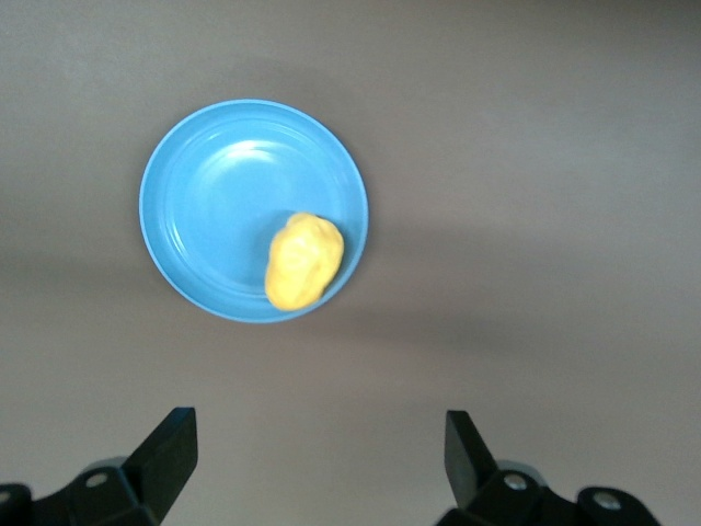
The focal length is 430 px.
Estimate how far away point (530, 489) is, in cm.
10.1
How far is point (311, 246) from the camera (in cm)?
35.5
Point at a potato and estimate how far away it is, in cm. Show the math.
Position in the image: (305, 259)
Edge pixels: (284, 310), (319, 217)
Size in the image = √((319 - 284)² + (310 - 217)²) = 99 px
True size ≈ 8.7 cm
Distance = focal length × true size / size in the image = 430 × 8.7 / 99 = 37.8 cm
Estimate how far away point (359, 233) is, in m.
0.393
